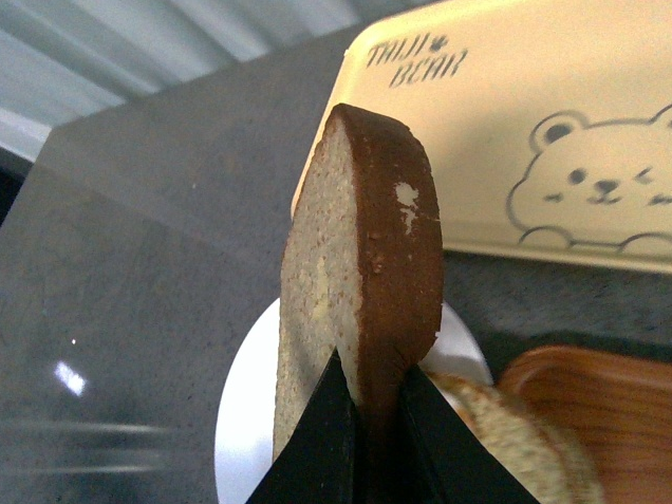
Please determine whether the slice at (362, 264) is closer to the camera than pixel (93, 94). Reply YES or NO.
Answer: YES
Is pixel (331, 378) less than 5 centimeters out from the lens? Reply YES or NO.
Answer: NO
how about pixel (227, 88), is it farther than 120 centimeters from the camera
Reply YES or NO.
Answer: NO
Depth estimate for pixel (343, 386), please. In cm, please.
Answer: 7.9 centimeters
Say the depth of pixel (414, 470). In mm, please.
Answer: 66 millimeters
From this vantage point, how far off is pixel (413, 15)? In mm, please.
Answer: 387 millimeters
